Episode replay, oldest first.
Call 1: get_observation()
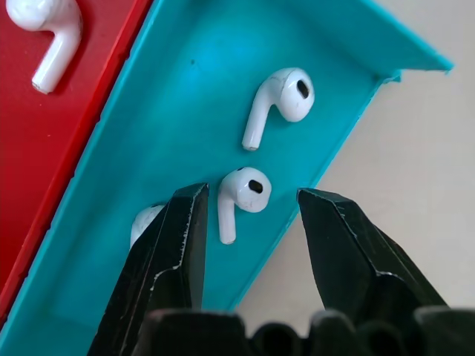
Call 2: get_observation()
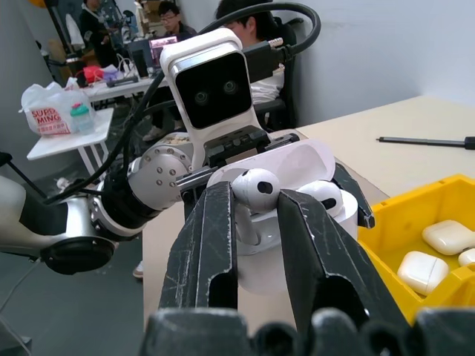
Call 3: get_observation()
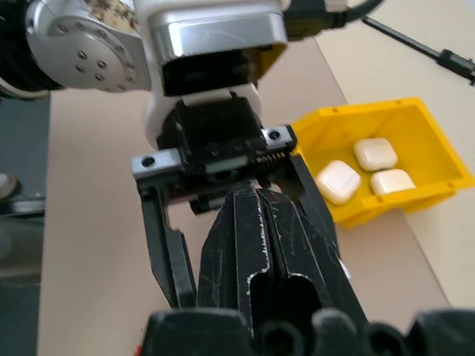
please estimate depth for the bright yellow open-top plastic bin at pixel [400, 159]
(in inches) 14.2 in
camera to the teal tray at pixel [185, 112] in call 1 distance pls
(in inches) 4.5 in
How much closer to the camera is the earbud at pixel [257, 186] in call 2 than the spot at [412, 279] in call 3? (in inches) 8.5 in
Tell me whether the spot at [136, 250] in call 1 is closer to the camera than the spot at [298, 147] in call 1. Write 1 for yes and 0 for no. 1
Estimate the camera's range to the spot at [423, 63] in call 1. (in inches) 3.6 in
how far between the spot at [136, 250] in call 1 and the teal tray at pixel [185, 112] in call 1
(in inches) 2.4 in
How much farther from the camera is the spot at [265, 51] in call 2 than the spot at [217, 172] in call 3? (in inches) 1.3 in
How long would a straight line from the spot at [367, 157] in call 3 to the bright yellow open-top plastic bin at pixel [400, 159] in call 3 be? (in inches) 1.8 in
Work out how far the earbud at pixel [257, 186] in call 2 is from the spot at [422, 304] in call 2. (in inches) 9.5 in
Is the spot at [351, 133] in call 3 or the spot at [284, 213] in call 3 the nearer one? The spot at [284, 213] in call 3
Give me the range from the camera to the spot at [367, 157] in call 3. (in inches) 13.9 in
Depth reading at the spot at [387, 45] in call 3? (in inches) 19.8 in
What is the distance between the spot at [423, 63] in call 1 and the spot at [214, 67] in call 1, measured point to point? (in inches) 2.7 in
